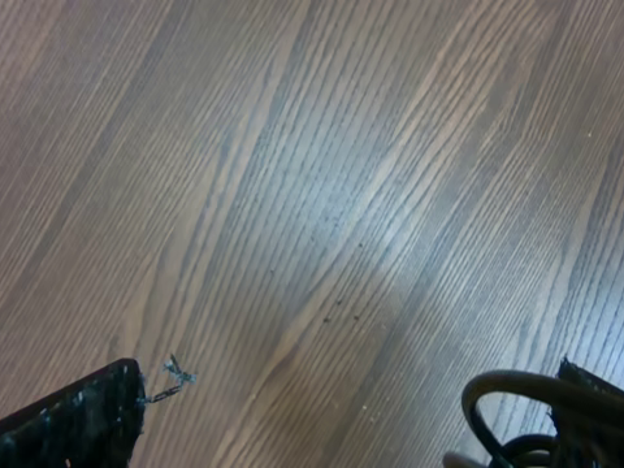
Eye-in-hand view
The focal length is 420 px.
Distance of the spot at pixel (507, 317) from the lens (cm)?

32.4

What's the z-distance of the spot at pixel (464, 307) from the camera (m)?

0.328

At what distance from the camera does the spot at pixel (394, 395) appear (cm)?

33.0

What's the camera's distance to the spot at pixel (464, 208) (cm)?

33.3

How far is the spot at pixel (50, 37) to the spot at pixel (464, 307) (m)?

0.412

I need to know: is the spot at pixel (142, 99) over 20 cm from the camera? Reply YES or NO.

YES

